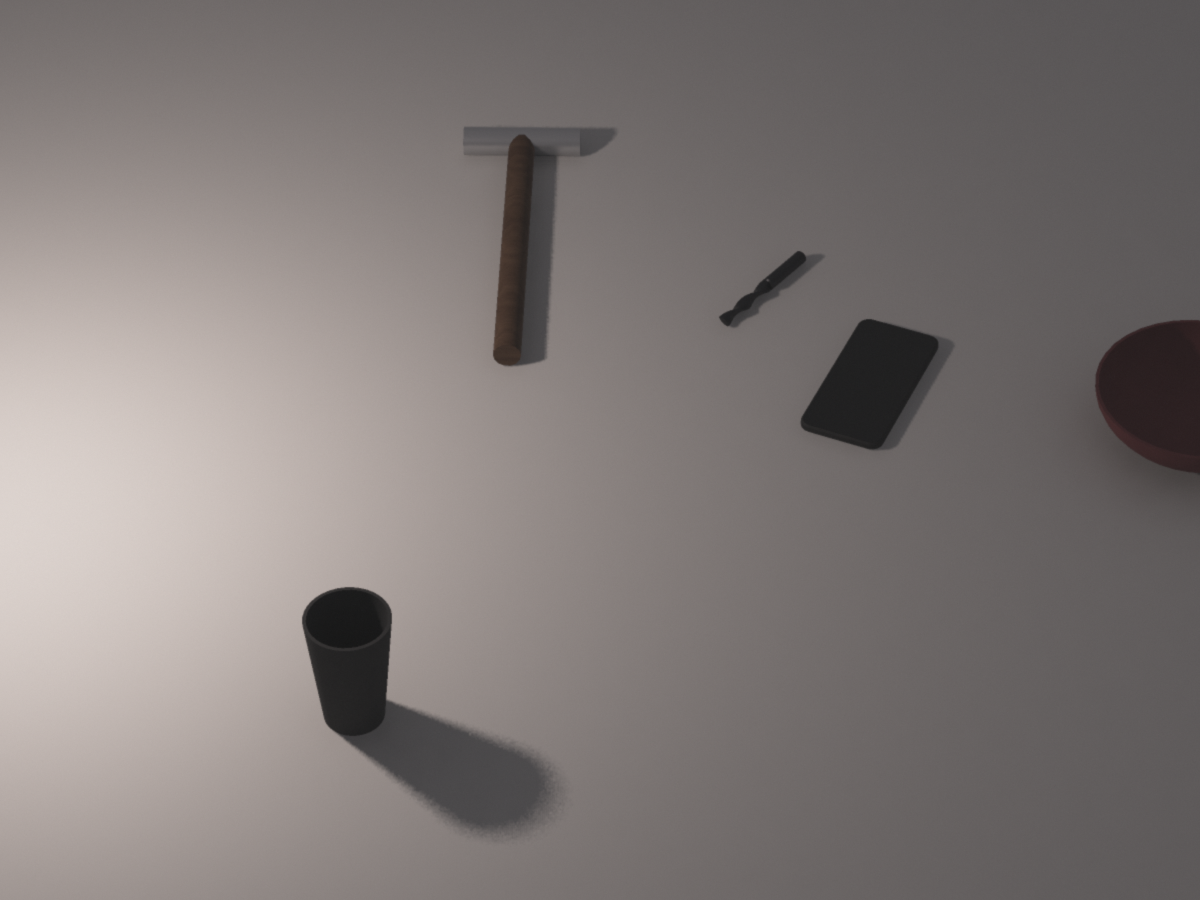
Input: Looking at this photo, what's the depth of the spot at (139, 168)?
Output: 3.56m
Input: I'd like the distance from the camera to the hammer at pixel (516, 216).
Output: 3.46m
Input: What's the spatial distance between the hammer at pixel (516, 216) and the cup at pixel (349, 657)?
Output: 0.65m
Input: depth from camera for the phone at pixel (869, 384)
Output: 3.31m
